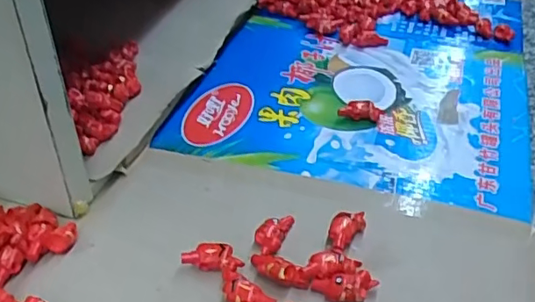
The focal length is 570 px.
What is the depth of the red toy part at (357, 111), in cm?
48.8
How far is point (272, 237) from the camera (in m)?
0.365
